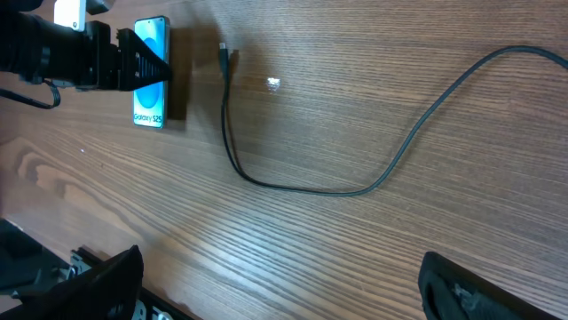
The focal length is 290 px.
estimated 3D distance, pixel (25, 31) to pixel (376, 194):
13.9 inches
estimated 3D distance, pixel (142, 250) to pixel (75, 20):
13.6 inches
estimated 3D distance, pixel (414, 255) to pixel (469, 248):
1.8 inches
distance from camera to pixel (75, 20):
11.6 inches
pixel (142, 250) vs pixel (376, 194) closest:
pixel (376, 194)
